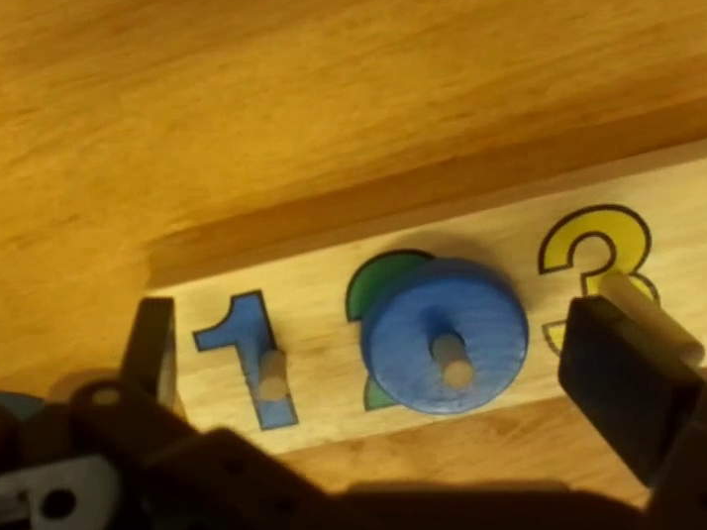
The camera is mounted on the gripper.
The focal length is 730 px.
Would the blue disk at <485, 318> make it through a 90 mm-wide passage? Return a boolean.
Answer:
true
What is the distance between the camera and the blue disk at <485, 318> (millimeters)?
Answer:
roughly 164 mm
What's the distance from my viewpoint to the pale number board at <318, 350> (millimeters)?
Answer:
roughly 180 mm
